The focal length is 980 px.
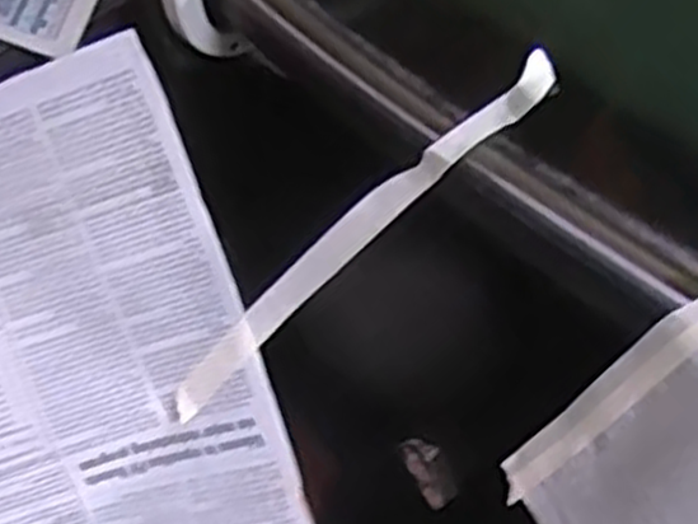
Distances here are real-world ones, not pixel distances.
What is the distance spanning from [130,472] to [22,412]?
0.240 feet

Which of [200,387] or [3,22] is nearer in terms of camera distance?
[200,387]

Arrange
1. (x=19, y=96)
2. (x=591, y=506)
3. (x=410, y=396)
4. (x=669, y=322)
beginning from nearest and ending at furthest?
(x=669, y=322) → (x=591, y=506) → (x=19, y=96) → (x=410, y=396)

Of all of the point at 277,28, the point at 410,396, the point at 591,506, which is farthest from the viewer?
the point at 410,396

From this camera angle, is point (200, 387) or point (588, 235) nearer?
point (588, 235)

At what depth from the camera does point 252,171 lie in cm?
83.9

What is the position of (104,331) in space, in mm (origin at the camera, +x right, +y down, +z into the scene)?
(-142, 40, 573)

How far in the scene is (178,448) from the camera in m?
0.585

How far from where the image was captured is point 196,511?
23.08 inches

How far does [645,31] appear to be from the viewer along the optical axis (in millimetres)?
829

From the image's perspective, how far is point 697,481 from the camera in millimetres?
414

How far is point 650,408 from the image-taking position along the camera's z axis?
43.1 centimetres

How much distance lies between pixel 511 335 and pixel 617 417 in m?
0.482

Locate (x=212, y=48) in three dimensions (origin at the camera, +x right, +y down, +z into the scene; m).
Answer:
(-0.100, -0.157, 0.717)

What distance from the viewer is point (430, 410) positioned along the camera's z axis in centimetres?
95.6

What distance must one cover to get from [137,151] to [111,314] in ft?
0.324

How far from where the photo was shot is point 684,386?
41.2 centimetres

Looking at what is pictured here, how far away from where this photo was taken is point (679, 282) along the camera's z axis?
1.455 ft

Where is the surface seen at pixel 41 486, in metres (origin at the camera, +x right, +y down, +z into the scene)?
(-0.185, 0.135, 0.597)

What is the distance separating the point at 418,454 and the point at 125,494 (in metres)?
0.413

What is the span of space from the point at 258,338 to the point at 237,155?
310 mm

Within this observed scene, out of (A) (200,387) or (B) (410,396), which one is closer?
(A) (200,387)

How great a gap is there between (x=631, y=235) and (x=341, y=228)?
14.9 centimetres
